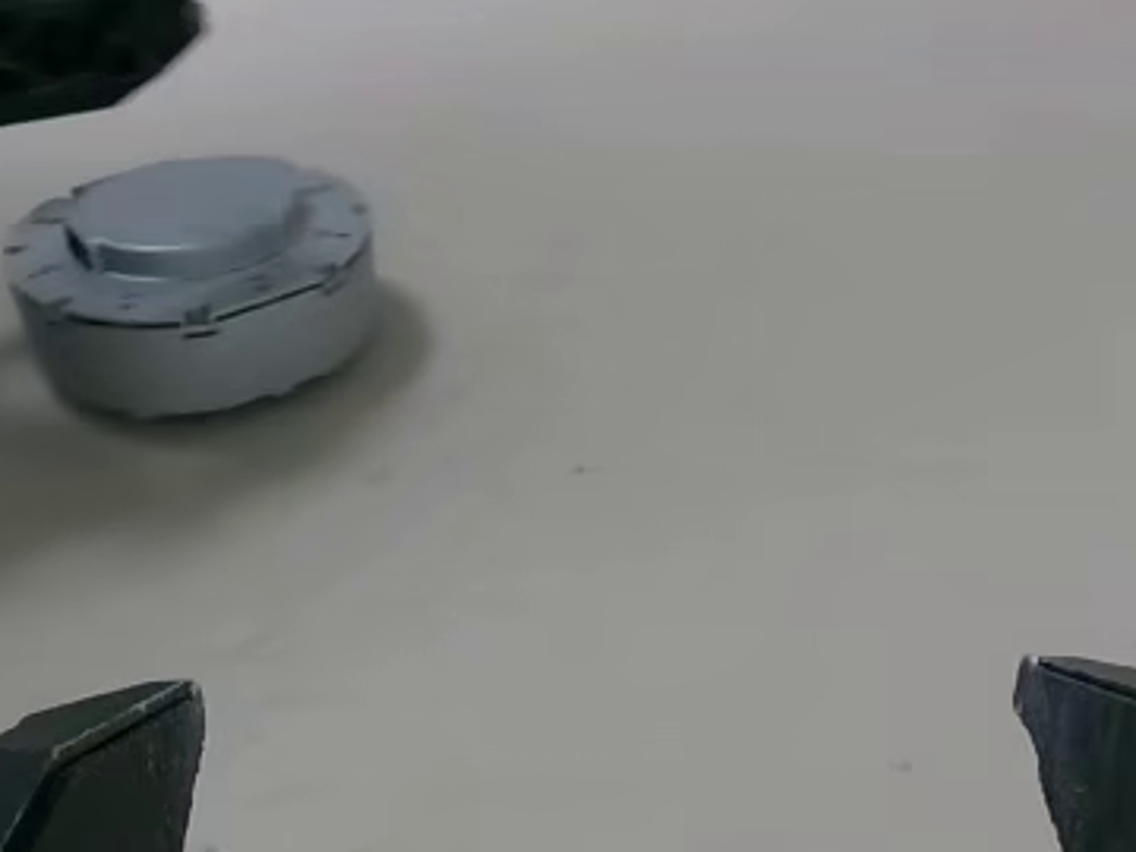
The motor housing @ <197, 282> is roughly 8.5 cm across.
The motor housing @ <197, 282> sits 28.7 cm from the camera.
